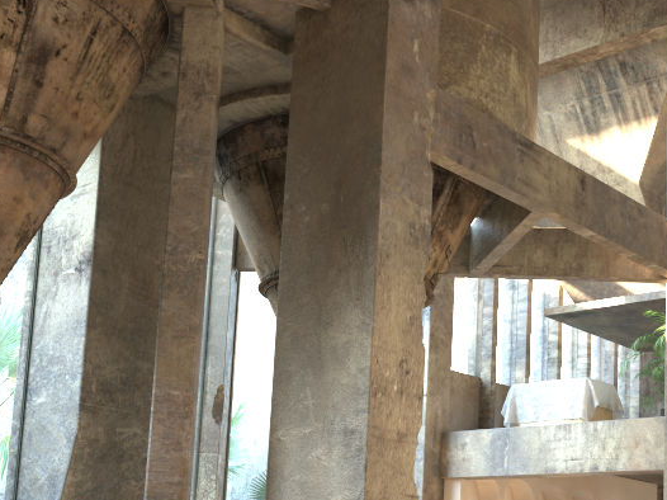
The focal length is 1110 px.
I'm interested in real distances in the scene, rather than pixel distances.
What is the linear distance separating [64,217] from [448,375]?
765 cm

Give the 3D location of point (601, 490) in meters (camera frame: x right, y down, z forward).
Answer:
(4.81, 4.27, 19.42)

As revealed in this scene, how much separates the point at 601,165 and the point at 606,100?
0.99m

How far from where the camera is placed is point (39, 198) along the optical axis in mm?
9312

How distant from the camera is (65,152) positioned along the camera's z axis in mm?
9370

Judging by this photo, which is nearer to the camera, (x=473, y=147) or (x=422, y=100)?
(x=422, y=100)

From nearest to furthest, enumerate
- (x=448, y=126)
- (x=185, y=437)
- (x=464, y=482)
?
(x=185, y=437) → (x=448, y=126) → (x=464, y=482)

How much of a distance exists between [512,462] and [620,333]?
14.1 ft

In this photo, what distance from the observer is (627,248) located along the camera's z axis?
43.2 feet

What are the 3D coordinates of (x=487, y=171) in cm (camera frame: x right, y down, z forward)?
(154, -76, 1132)

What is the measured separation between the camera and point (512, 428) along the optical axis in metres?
16.0

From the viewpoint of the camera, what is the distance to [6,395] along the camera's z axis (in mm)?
46652

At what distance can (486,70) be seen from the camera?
1174 cm

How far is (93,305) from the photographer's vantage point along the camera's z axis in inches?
427

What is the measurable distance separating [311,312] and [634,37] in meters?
9.02

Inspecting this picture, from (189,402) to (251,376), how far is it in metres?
48.9

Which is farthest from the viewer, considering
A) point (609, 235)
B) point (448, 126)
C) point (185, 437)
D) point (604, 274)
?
point (604, 274)

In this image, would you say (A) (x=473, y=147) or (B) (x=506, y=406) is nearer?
(A) (x=473, y=147)

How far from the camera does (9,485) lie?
3676cm

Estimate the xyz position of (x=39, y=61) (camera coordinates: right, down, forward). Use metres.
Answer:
(-2.22, -1.40, 8.89)

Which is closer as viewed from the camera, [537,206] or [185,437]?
[185,437]

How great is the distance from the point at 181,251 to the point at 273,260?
10.1 feet

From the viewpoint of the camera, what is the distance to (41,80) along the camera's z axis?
894cm
